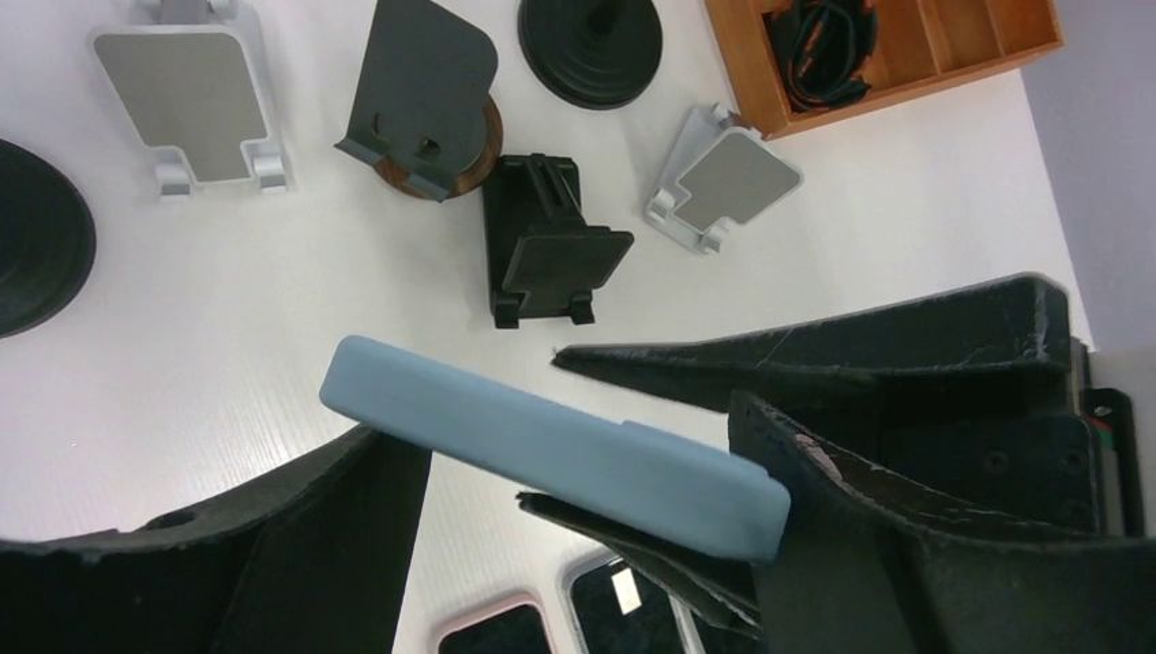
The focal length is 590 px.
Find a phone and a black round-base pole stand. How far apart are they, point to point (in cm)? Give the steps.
Phone: pixel (503, 627), depth ~ 39.3 cm
Black round-base pole stand: pixel (592, 40), depth ~ 43.0 cm
Difference across the image ~ 41.7 cm
Depth difference = 43.0 - 39.3 = 3.7 cm
Total distance = sqrt(difference across the image**2 + depth difference**2) = sqrt(41.7**2 + 3.7**2) = 41.9 cm
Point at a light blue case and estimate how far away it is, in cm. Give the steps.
Pixel: (627, 470)
Edge pixels: (541, 491), (570, 408)
Size in pixels = sqrt((570 - 541)**2 + (491 - 408)**2) = 88 px
True size ~ 1.2 cm
Depth = focal length * true size / size in pixels = 590 * 1.2 / 88 = 8.0 cm
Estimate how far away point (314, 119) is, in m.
0.377
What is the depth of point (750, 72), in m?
0.462
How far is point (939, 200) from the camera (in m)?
0.560
